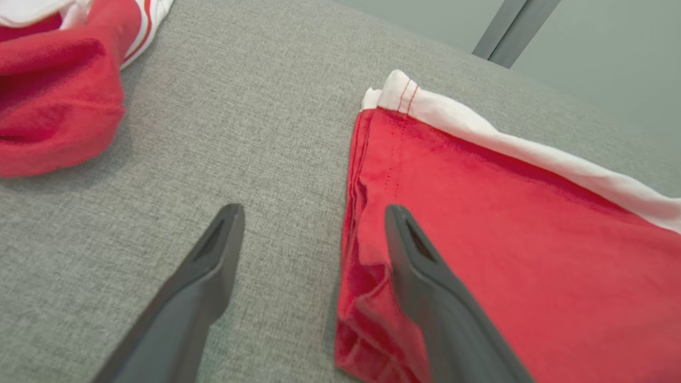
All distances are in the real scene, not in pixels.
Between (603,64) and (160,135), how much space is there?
715 millimetres

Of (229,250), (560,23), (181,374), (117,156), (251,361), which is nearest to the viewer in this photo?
(181,374)

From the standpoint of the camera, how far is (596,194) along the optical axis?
20.2cm

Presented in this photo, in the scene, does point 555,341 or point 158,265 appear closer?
point 158,265

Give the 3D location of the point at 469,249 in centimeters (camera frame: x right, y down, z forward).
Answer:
(5.6, 2.5, 15.8)

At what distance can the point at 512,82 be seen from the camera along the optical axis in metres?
0.310

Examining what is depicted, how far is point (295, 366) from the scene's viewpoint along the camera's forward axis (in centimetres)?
11.0

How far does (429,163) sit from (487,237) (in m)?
0.044

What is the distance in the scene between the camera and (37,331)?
0.091 m

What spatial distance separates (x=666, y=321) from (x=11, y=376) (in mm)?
246

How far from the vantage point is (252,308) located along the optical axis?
0.379ft

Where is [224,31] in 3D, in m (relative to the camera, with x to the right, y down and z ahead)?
(-0.074, -0.102, 0.218)

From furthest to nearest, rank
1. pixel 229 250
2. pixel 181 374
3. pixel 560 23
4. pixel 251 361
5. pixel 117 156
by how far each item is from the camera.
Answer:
pixel 560 23 > pixel 117 156 > pixel 251 361 > pixel 229 250 > pixel 181 374

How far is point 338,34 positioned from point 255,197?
17.3cm

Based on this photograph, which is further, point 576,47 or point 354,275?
point 576,47

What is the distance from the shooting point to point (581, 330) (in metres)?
0.148

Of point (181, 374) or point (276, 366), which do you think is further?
point (276, 366)

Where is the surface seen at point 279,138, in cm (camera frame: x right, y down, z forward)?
(-2.9, -2.6, 16.9)

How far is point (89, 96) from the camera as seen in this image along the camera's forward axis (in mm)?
110

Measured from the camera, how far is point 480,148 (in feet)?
0.647

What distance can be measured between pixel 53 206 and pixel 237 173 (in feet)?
0.224

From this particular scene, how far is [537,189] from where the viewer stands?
0.640 ft

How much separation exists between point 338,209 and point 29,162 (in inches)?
4.51
